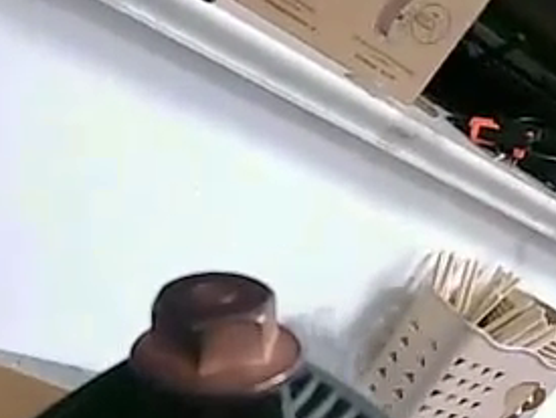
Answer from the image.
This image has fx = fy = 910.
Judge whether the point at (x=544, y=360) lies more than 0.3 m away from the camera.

Yep.

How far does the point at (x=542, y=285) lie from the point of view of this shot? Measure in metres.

0.770 m.

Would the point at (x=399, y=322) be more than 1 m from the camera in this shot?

Nope.

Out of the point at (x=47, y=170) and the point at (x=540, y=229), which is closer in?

The point at (x=47, y=170).

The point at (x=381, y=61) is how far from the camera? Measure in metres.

0.642 m.

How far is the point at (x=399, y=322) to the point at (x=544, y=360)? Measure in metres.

0.114 m.

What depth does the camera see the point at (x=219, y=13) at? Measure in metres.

0.530 m.

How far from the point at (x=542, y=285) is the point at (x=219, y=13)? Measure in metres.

0.392 m.

